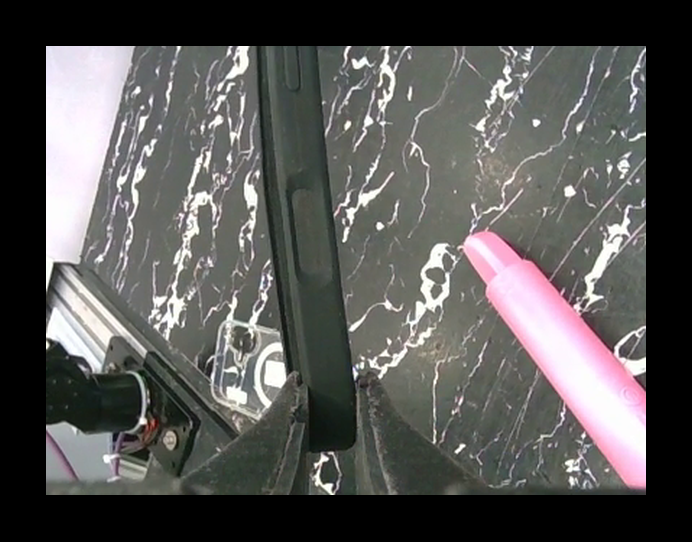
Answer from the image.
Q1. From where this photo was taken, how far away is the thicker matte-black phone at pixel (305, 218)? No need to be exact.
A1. 127 mm

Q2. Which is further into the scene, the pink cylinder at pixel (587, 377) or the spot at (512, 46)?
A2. The spot at (512, 46)

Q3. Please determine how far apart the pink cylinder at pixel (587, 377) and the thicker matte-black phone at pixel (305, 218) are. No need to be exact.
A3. 201 mm

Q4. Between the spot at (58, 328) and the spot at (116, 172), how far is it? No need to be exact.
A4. 248 mm

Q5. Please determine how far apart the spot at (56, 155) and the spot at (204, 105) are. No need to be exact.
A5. 283 mm

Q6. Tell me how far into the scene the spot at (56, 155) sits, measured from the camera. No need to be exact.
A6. 748 mm

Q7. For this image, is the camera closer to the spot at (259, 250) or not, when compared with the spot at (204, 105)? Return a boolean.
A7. True

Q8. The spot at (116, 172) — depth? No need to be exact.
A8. 713 mm

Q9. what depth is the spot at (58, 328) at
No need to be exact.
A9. 789 mm

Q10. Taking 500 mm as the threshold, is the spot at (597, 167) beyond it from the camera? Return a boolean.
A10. False

